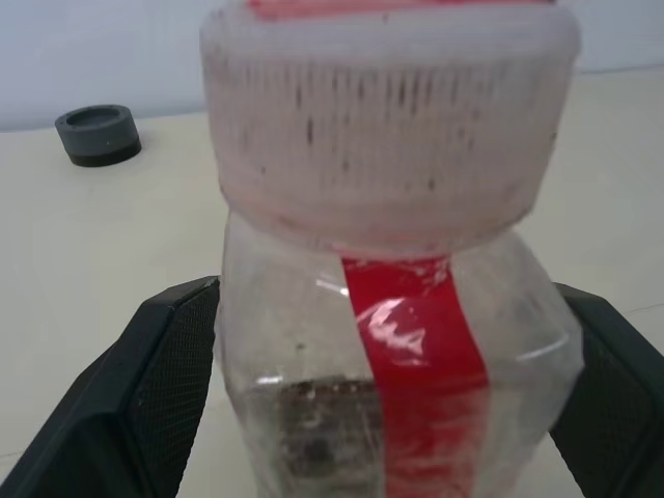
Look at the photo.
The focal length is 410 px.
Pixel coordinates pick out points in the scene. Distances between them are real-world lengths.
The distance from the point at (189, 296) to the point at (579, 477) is 8.0 cm.
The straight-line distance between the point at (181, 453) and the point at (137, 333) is 2.3 cm.
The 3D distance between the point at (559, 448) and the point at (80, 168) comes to 41.3 cm.
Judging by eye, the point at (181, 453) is 7.0 cm from the camera.
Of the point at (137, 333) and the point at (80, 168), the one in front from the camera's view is the point at (137, 333).
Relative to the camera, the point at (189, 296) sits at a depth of 8.0 cm.
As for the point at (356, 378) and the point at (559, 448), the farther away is the point at (559, 448).
